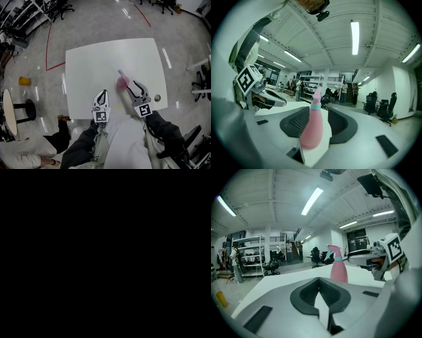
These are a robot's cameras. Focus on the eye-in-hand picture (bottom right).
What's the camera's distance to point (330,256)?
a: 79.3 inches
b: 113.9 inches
b: 113.9 inches
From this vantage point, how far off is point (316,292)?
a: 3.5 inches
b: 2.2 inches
a: 3.5 inches
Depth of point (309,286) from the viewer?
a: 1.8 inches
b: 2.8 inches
b: 2.8 inches
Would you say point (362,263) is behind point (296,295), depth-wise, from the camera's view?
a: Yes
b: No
a: Yes
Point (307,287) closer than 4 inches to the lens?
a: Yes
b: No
a: Yes
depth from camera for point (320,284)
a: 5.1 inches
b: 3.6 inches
b: 3.6 inches
